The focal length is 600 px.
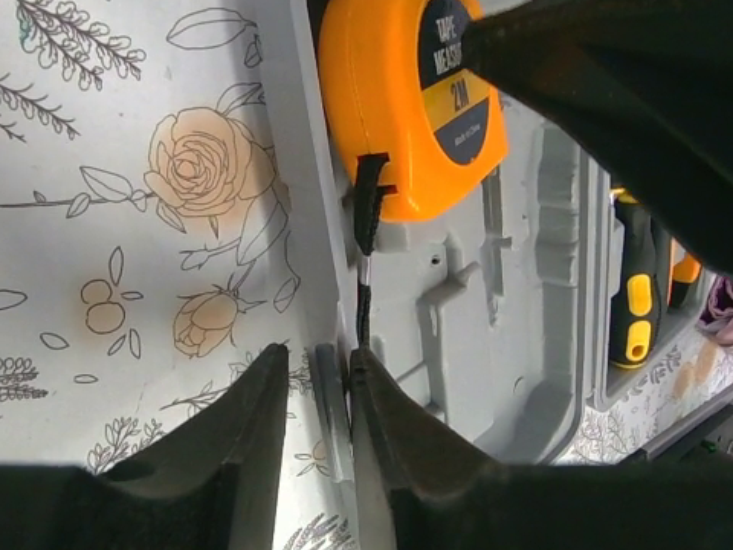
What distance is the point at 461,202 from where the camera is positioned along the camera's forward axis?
18.3cm

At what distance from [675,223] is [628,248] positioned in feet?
0.49

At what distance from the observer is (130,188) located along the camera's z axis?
0.13 metres

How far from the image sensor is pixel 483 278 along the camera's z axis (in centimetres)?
19.7

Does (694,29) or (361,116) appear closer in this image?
(694,29)

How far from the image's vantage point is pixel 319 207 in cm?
14.2

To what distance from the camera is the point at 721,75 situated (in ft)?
0.33

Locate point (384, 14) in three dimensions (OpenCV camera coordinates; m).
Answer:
(0.004, -0.056, 0.128)

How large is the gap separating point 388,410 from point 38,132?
0.284 ft

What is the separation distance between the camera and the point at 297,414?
0.18 metres

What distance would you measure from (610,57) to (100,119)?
0.333 ft

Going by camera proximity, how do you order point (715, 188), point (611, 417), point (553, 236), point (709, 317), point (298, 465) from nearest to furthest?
point (715, 188)
point (298, 465)
point (553, 236)
point (611, 417)
point (709, 317)

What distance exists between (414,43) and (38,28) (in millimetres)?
76

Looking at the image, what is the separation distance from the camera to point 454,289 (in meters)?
0.19

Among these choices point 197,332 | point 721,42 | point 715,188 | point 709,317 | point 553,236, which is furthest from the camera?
point 709,317

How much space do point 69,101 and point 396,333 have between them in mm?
112

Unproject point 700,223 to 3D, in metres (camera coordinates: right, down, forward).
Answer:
(0.065, -0.010, 0.120)

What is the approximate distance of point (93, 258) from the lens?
12.7 centimetres

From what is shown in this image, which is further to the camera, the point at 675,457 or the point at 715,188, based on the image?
the point at 675,457

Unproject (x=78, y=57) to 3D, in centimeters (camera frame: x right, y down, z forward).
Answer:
(-5.8, -4.4, 11.6)

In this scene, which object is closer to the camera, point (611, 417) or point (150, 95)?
point (150, 95)

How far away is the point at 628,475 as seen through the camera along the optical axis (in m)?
0.04

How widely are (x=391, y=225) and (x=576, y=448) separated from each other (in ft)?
0.72
